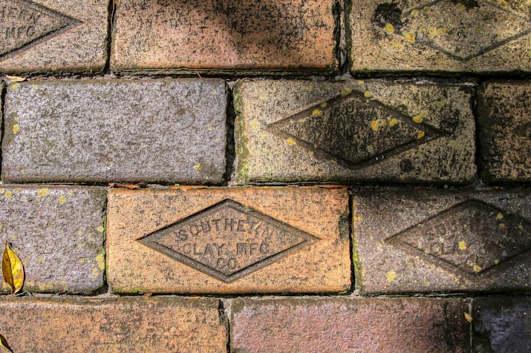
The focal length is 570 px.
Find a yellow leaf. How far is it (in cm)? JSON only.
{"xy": [12, 269], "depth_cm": 50.8}
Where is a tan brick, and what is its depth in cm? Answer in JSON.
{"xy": [229, 239], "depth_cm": 50.5}
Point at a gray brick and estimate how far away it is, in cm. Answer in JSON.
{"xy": [115, 132], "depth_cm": 51.3}
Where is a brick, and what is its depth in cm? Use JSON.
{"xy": [352, 131], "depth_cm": 51.0}
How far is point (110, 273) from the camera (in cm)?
50.6
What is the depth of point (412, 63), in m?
0.516
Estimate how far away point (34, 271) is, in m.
0.508
